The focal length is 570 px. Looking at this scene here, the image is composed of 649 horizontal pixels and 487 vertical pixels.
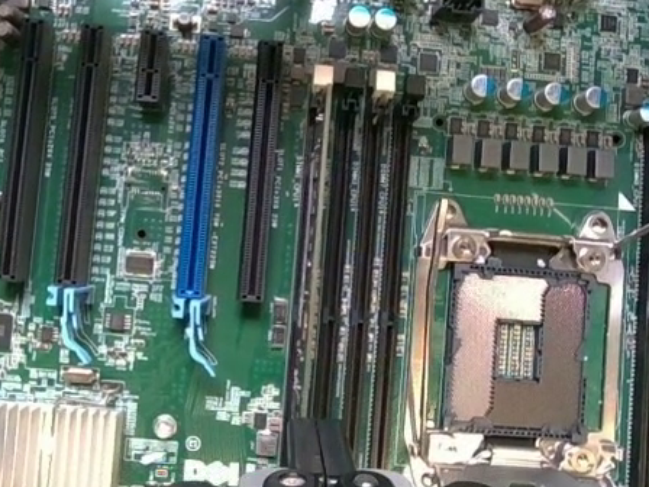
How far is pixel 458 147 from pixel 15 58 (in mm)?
161

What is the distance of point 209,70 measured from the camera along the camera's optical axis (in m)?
0.191

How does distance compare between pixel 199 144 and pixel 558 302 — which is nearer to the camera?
pixel 199 144

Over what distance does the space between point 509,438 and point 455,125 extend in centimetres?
11.3

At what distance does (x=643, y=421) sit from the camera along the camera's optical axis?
213 millimetres

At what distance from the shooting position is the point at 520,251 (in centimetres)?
21.2

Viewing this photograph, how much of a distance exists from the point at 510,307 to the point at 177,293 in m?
0.117

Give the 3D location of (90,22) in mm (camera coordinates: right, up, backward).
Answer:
(-84, 80, -195)

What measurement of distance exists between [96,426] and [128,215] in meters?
0.073

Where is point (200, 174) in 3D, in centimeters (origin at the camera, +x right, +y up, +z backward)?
(-4.2, 2.4, -19.1)

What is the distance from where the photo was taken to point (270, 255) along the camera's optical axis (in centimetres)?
20.1

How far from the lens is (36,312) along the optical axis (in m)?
0.190

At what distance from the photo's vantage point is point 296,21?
20.5 centimetres

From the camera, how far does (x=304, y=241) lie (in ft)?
0.664

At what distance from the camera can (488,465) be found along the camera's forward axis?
0.204 metres

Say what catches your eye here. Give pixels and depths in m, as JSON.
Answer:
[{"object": "ram", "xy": [316, 247], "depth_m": 0.202}]
